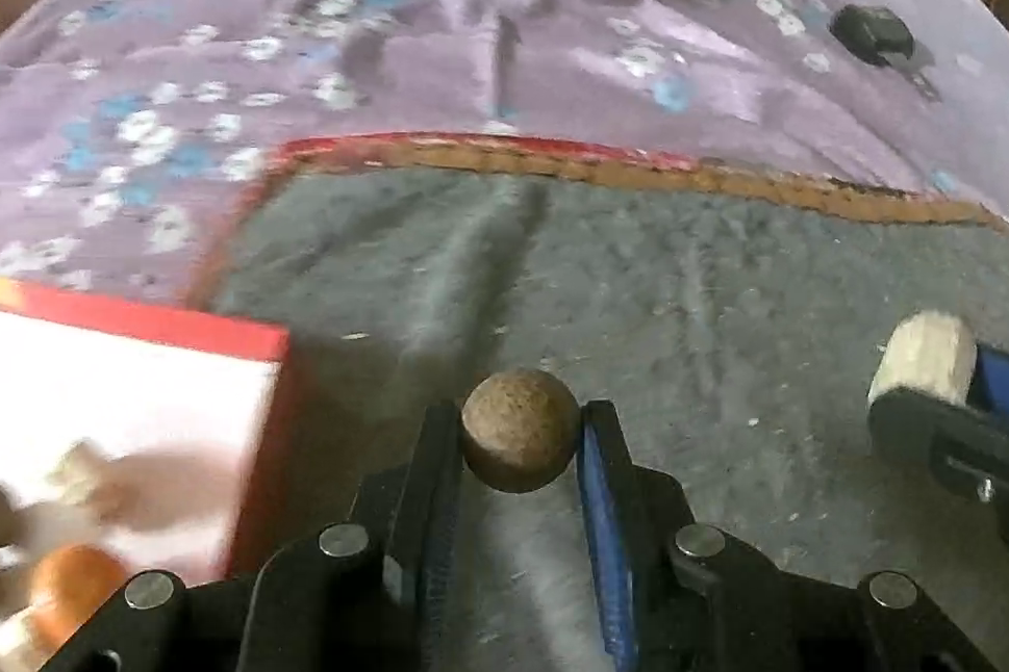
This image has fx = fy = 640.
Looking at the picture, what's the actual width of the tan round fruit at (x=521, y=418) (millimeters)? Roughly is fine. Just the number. 21
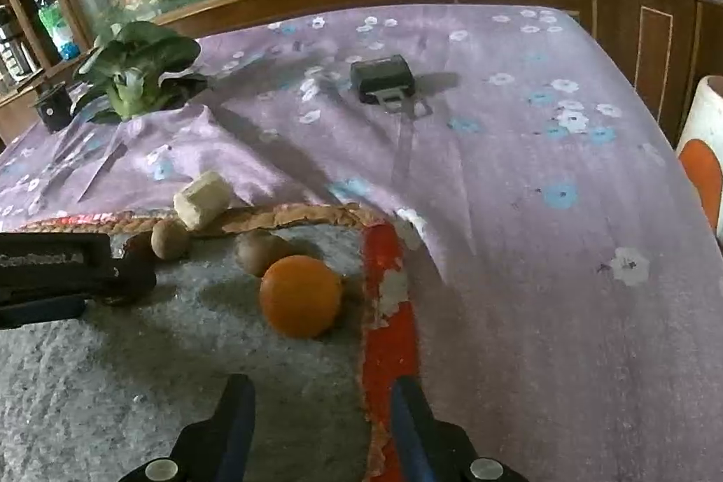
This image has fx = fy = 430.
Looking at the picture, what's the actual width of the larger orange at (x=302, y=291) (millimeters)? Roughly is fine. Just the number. 33
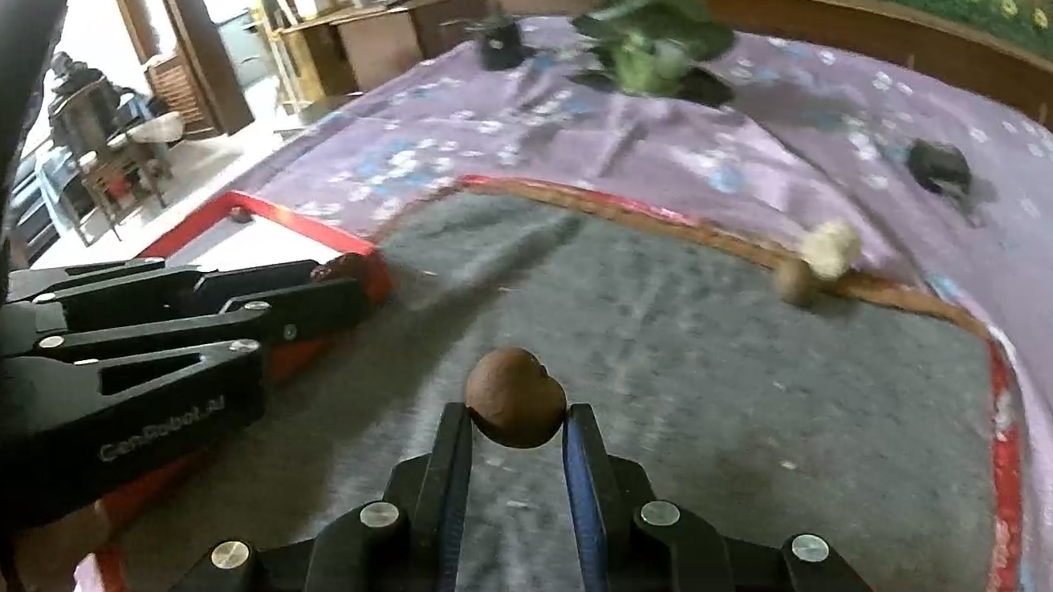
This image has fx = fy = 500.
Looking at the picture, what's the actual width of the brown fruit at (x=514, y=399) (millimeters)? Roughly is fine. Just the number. 25
